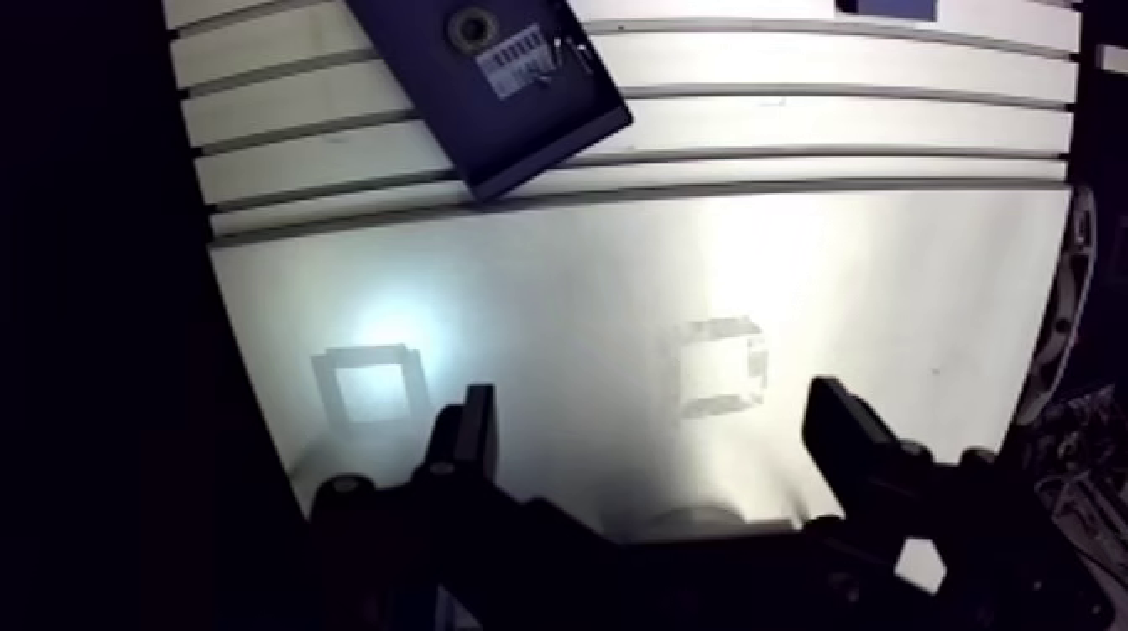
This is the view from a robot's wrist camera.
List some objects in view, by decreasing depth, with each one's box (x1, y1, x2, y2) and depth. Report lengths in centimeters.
dark blue tray: [347, 0, 633, 201]; 43.7 cm
metal ring: [446, 7, 499, 55]; 41.3 cm

